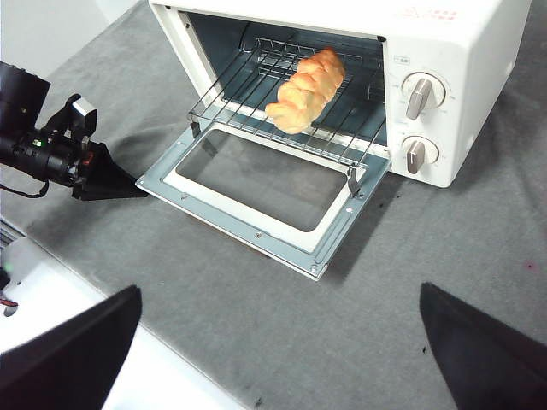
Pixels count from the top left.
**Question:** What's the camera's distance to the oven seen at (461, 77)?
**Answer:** Approx. 30 cm.

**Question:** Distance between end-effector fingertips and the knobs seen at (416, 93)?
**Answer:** Approx. 25 cm.

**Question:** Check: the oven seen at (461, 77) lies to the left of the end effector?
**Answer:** No.

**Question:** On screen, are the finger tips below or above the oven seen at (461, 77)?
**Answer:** Below.

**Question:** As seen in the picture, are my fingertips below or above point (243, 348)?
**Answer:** Above.

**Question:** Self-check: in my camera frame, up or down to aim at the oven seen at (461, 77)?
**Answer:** Up.

